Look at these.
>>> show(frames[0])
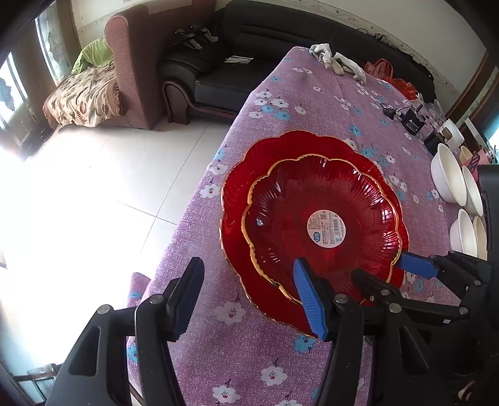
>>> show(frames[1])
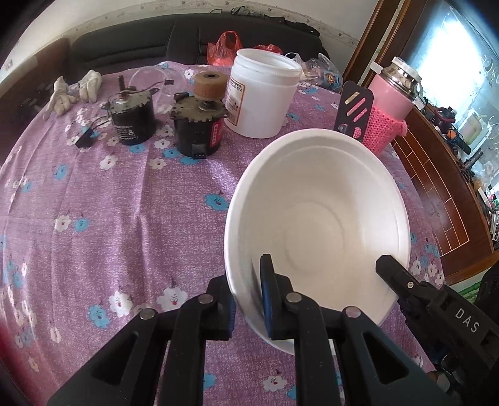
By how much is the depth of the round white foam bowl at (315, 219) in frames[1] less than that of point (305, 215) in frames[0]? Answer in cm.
3.4 centimetres.

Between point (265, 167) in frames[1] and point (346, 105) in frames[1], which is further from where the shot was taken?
Point (346, 105) in frames[1].

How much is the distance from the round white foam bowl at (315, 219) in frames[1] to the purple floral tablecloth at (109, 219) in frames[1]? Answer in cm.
Around 19.5 centimetres.

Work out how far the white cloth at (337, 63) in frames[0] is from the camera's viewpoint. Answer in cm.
Around 39.1 centimetres.

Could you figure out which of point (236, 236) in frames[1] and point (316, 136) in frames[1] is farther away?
Point (316, 136) in frames[1].

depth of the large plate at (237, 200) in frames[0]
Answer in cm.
Around 15.8 centimetres.

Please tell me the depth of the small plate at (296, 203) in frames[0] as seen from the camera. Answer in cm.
Around 19.5 centimetres.

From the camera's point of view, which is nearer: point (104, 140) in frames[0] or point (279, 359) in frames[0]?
Point (279, 359) in frames[0].

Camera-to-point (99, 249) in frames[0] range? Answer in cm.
Around 85.5 centimetres.

